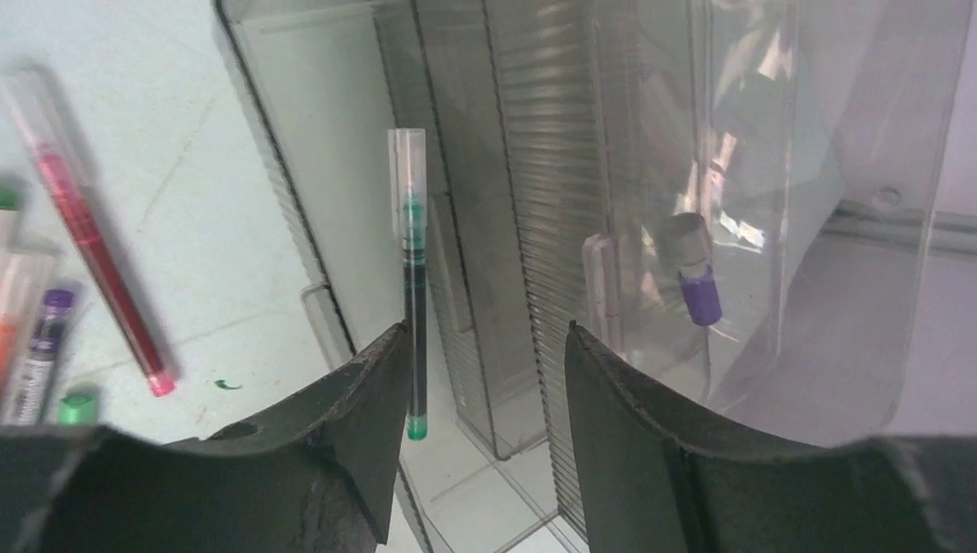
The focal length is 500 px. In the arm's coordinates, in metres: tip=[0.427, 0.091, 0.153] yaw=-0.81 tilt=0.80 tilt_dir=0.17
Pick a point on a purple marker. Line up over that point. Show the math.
Purple marker: at (31, 371)
Spot straight below the gripper: (360, 252)
Gap right in the image ≈ -0.141 m
Gap up in the image ≈ -0.035 m
Image right, in the arm's axes = (cos(yaw), sin(yaw)) = (cos(-0.81), sin(-0.81)) = (0.689, -0.724)
Image up, in the arm's axes = (-sin(yaw), cos(yaw)) = (0.724, 0.689)
Move = gap right · image right + gap up · image up = -0.141 · (0.689, -0.724) + (-0.035) · (0.724, 0.689) = (-0.122, 0.078) m
Goal = tip + move = (0.427, 0.091) + (-0.122, 0.078) = (0.305, 0.169) m
Length of the move = √((-0.122)² + 0.078²) = 0.145 m
Already lined up (within 0.02 m)? 0.145 ≥ 0.02, so no
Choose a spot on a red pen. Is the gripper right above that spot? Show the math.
Red pen: at (25, 89)
Spot straight below the gripper: (360, 252)
Gap right in the image ≈ -0.123 m
Gap up in the image ≈ 0.075 m
Image right, in the arm's axes = (cos(yaw), sin(yaw)) = (cos(-0.81), sin(-0.81)) = (0.689, -0.724)
Image up, in the arm's axes = (-sin(yaw), cos(yaw)) = (0.724, 0.689)
Move = gap right · image right + gap up · image up = -0.123 · (0.689, -0.724) + 0.075 · (0.724, 0.689) = (-0.030, 0.141) m
Goal = tip + move = (0.427, 0.091) + (-0.030, 0.141) = (0.397, 0.232) m
Length of the move = √((-0.030)² + 0.141²) = 0.144 m
Lined up (within 0.02 m)? 0.144 ≥ 0.02, so no
